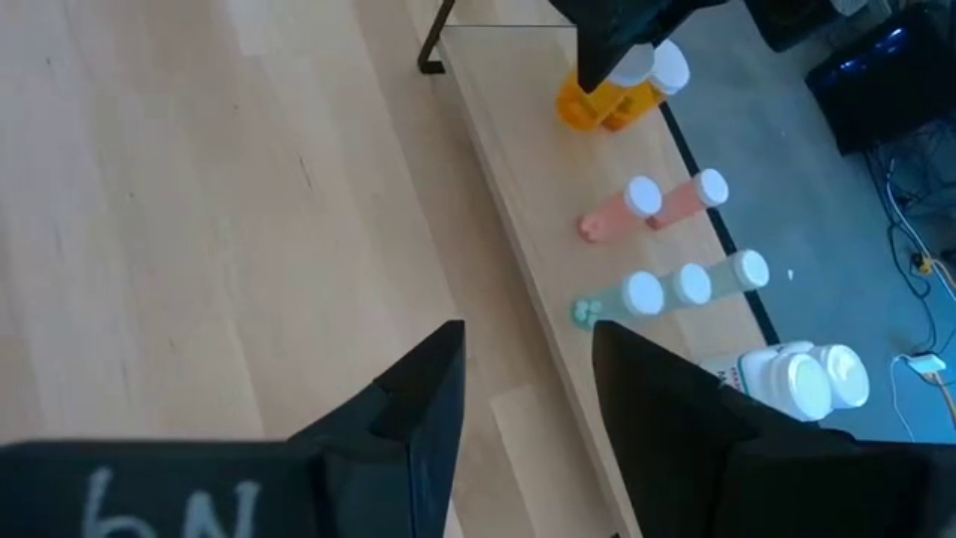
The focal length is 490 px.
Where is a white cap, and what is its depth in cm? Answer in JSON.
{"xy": [643, 193], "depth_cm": 31.5}
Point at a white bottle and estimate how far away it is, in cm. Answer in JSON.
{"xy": [781, 380], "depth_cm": 29.1}
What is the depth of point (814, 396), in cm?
28.9
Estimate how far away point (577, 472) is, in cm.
35.3
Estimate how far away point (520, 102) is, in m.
0.38
